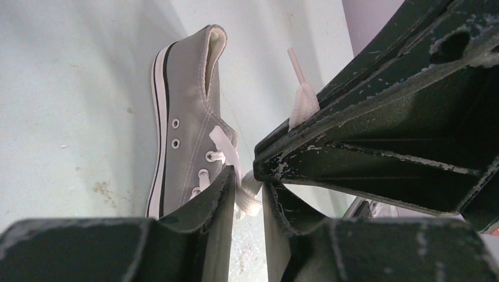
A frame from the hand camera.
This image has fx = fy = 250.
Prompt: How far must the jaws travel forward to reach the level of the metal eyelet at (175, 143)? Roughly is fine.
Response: 2 inches.

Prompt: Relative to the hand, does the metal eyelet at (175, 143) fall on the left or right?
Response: Left.

